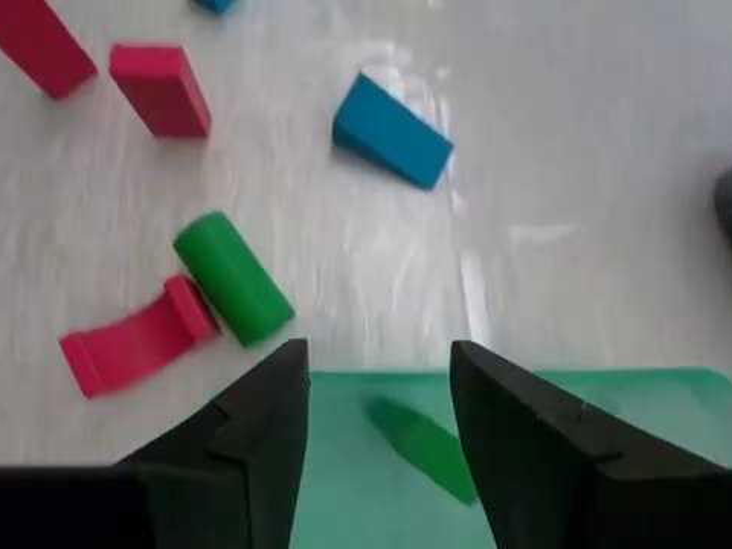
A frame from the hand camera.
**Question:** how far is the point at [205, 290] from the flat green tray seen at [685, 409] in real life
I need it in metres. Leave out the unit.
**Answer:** 0.251

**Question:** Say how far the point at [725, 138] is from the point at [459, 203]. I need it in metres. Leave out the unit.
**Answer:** 0.159

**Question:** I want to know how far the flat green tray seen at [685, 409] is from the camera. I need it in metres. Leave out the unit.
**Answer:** 0.263

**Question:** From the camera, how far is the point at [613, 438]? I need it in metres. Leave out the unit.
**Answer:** 0.064

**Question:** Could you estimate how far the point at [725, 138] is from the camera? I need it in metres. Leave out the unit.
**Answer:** 0.291

